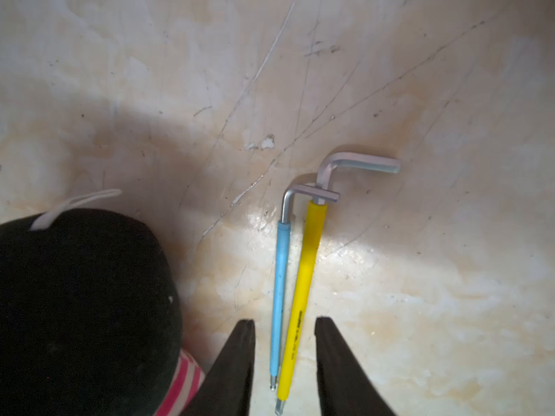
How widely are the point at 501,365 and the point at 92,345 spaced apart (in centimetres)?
20.8

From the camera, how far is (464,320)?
133 millimetres

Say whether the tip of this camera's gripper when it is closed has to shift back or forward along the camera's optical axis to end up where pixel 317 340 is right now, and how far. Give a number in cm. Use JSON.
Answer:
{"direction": "forward", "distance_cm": 3.8}

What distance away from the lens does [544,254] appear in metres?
0.114

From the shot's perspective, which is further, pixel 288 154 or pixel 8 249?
pixel 288 154

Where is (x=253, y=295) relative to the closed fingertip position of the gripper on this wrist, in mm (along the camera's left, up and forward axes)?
(17, -2, 53)

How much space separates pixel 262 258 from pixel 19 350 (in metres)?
0.096

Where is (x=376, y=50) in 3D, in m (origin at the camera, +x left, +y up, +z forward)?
(-0.042, 0.062, 0.097)

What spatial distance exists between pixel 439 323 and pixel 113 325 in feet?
0.531

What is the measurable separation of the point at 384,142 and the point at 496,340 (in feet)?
0.424

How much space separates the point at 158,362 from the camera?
0.291 ft

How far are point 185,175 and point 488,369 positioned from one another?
0.690 feet

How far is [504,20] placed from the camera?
87 millimetres

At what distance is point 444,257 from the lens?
0.400 feet

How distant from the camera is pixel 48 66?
119 millimetres

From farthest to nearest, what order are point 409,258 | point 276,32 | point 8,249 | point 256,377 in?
point 256,377 → point 409,258 → point 276,32 → point 8,249

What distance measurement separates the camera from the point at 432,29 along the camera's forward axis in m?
0.091

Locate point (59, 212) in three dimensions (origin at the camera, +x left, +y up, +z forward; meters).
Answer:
(0.089, -0.002, 0.096)

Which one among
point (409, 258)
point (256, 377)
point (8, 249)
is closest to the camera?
point (8, 249)

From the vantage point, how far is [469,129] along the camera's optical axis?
0.331ft

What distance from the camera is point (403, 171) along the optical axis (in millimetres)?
111

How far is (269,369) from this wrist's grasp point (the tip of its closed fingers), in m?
0.093

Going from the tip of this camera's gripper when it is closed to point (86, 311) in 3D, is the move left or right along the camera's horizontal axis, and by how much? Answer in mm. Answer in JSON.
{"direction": "left", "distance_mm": 63}

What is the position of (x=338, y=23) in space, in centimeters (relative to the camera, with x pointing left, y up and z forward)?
(-2.5, 7.2, 9.5)

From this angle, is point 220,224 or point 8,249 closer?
point 8,249

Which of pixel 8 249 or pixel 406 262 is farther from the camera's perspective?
pixel 406 262

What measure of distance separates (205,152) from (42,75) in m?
0.092
